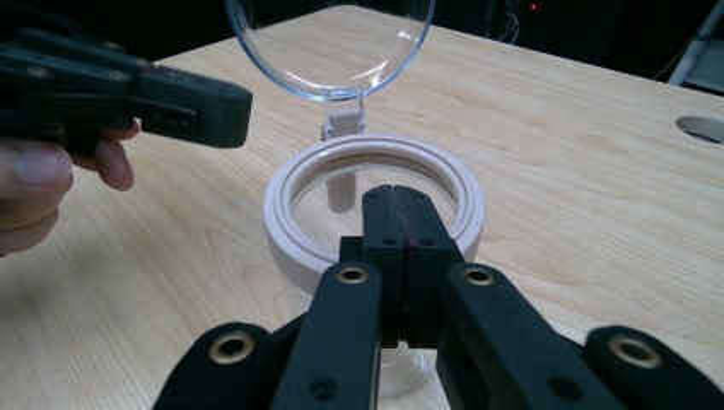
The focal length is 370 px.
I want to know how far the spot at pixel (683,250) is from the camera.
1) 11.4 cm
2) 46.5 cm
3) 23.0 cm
3
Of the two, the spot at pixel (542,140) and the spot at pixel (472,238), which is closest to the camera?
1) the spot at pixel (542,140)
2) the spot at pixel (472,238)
2
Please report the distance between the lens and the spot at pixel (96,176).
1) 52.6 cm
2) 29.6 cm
2
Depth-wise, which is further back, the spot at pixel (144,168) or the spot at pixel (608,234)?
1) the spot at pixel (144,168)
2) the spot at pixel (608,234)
1
